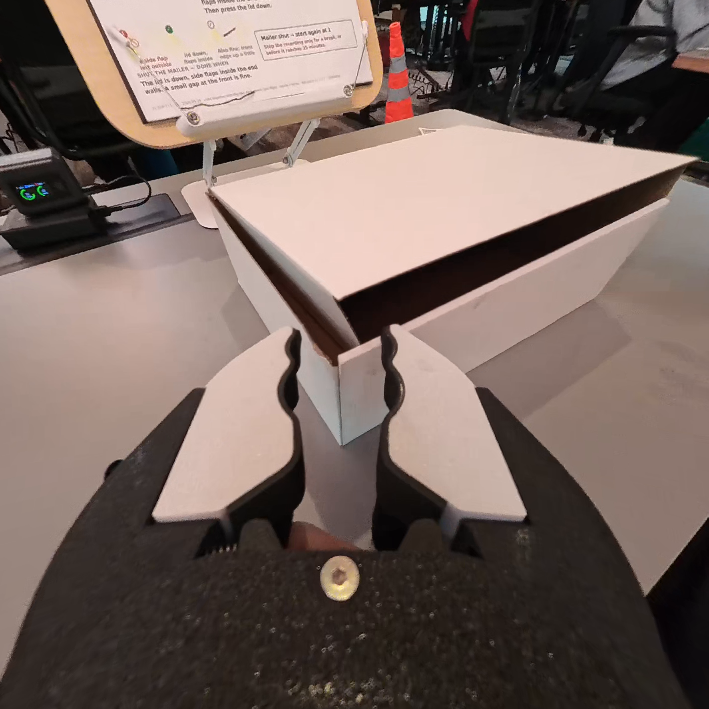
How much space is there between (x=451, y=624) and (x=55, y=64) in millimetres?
1859

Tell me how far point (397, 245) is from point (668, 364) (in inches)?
11.03

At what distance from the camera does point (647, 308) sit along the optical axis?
1.100 ft

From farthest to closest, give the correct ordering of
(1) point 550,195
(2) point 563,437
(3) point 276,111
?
(3) point 276,111, (2) point 563,437, (1) point 550,195

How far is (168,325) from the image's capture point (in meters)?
0.32

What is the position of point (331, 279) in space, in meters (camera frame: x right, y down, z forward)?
(-0.012, -0.037, 0.159)

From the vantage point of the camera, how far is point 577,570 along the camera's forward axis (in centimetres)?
5.5

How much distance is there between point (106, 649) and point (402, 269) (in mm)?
158

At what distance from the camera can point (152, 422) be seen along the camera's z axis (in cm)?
25.3

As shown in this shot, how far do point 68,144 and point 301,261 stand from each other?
1773 millimetres

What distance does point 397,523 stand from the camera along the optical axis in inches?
8.19

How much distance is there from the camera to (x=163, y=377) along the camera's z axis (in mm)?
281

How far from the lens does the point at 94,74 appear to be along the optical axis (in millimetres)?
296

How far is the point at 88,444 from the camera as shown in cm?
24.1

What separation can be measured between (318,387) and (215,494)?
0.515 feet

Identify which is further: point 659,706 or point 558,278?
point 558,278

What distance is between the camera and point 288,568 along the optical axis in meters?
0.05

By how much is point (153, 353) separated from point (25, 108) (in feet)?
5.81

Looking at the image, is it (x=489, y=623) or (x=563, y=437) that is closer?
(x=489, y=623)

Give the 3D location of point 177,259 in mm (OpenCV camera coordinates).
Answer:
(-224, -120, 397)

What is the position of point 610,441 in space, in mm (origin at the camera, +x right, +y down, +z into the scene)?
(189, 64, 245)

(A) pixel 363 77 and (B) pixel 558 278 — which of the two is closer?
(B) pixel 558 278

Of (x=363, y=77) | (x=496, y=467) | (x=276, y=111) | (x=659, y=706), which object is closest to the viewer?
(x=659, y=706)
